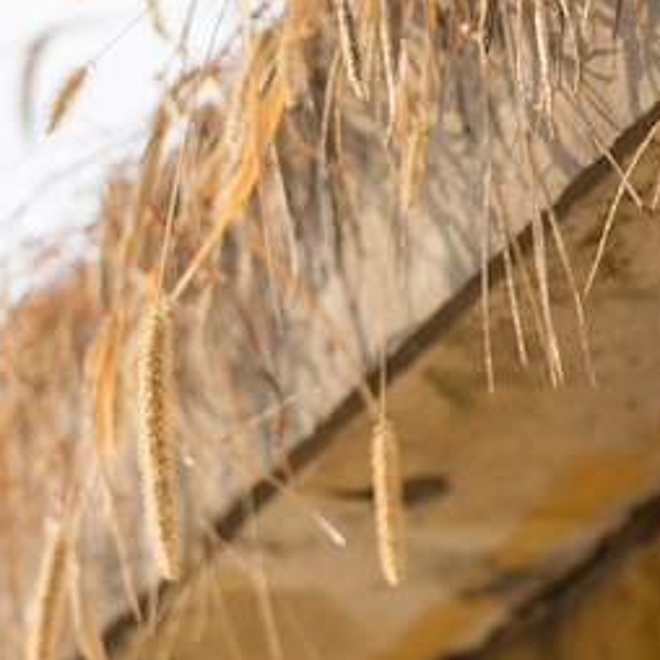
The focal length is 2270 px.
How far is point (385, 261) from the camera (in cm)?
77.8
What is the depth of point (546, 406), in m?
0.843
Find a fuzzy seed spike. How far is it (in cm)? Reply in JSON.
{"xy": [159, 448], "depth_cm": 65.5}
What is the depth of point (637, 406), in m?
0.854
